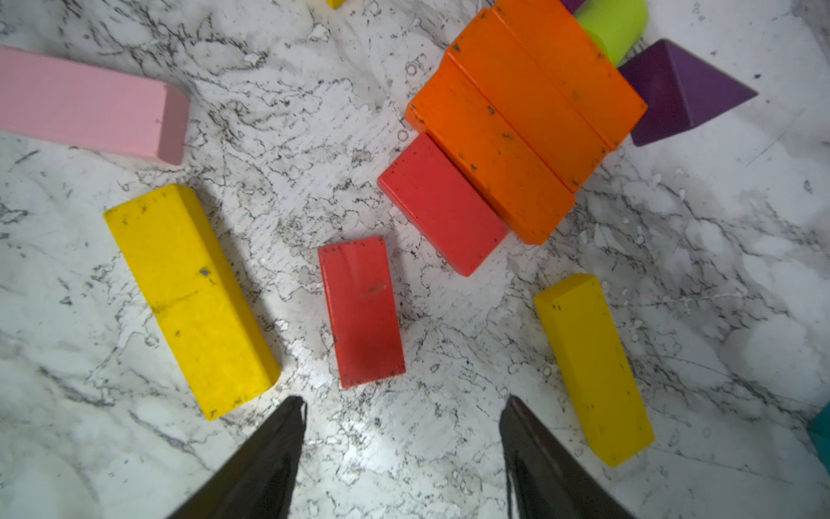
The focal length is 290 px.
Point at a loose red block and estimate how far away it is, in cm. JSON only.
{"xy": [362, 312], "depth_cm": 13.1}
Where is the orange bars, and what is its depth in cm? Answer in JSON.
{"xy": [525, 122], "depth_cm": 13.9}
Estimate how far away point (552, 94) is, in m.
0.14
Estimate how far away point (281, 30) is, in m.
0.14
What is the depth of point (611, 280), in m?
0.16
